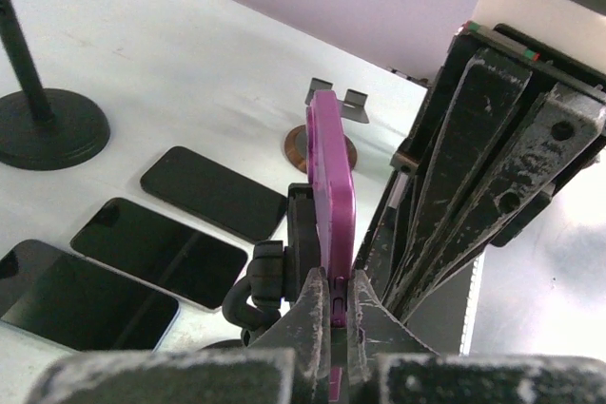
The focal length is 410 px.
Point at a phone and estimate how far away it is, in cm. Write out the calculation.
Pixel: (48, 292)
Endpoints: (55, 341), (88, 262)
Size in the image = √((88 − 55)² + (341 − 262)²) = 86 px
True size ≈ 6.9 cm
Distance = focal length × true size ÷ size in the image = 410 × 6.9 ÷ 86 = 32.9 cm
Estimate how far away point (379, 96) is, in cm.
63.6
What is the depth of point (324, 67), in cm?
64.5
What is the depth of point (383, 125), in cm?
59.5
